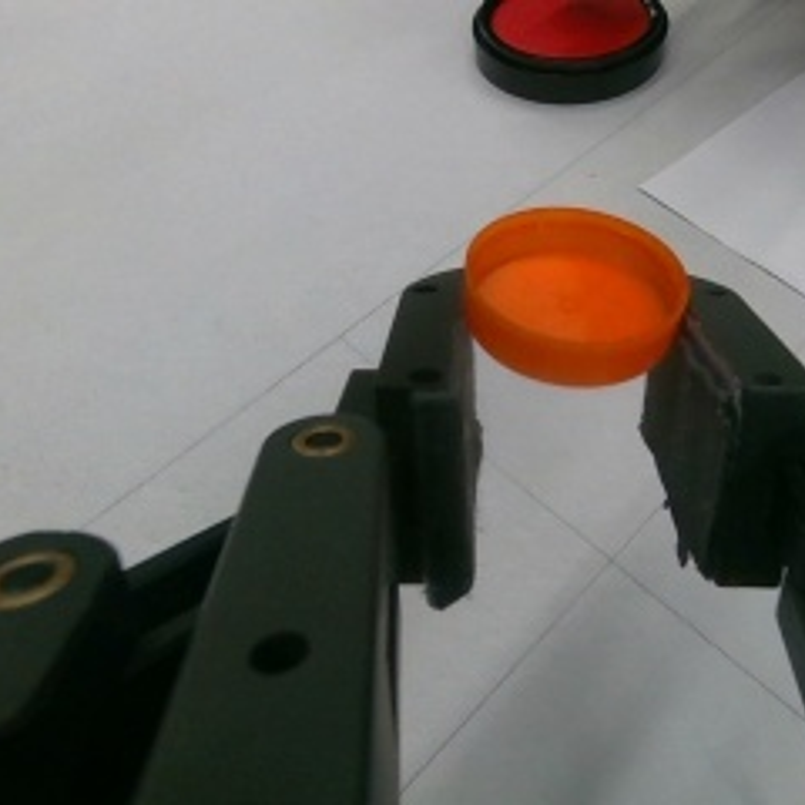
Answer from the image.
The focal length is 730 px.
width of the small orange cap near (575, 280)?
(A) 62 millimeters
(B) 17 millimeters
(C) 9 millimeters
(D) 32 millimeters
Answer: (D)
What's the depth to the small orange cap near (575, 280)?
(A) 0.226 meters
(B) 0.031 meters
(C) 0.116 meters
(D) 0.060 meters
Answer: (C)
